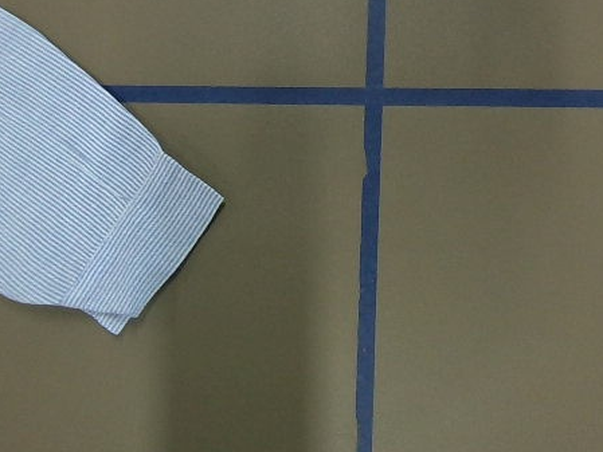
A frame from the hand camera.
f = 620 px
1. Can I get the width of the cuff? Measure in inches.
Approximately 1.7 in
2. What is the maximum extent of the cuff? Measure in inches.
Approximately 4.0 in
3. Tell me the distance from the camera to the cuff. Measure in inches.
Approximately 14.0 in
